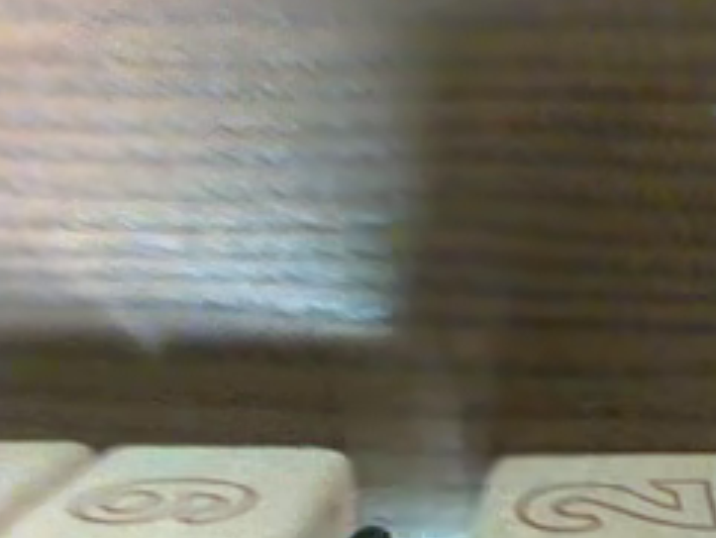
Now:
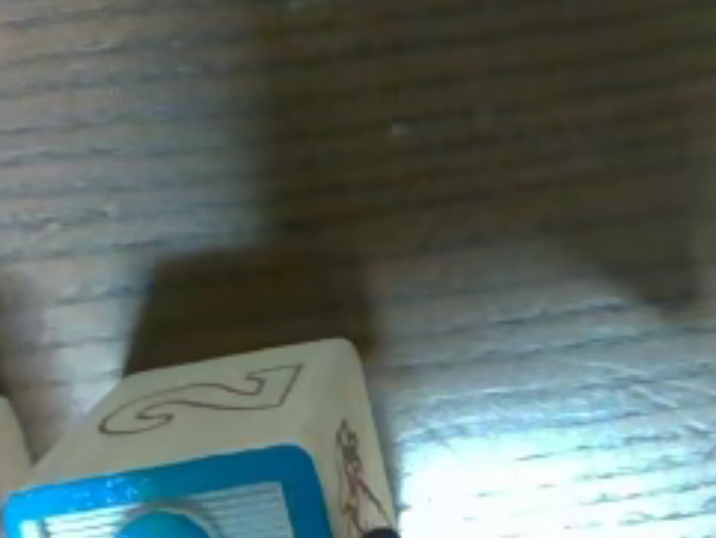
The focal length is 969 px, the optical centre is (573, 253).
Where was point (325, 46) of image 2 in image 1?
out of view
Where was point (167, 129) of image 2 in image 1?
[567, 215]
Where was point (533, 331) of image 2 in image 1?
out of view
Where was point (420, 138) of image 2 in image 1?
out of view
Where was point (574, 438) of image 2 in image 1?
out of view
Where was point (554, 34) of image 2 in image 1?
out of view
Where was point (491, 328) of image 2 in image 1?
out of view
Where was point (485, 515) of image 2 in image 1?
out of view
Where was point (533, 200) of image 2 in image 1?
out of view
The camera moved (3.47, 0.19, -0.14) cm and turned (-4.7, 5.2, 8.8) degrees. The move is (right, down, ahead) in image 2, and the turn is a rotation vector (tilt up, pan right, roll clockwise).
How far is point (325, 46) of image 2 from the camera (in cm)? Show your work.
In image 1: out of view, so can't triangulate
Depth ≈ 11.0 cm
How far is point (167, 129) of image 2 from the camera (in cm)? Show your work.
In image 1: (567, 215)
Lens distortion: small
Without the rotation = (567, 215) rotated by (4.7, -5.2, -8.8) degrees = (467, 143)
Disparity in x = 467 - 167 = 300 px
Pixels from centre = 467 - 573 = -106 px
Depth = (focal length * move right - pixels from centre * move ahead) / disparity = (969 * 3.47 - (-106) * (-0.14)) / 300 = (3362.43 - 14.84) / 300 = 3347.59 / 300 = 11.2 cm
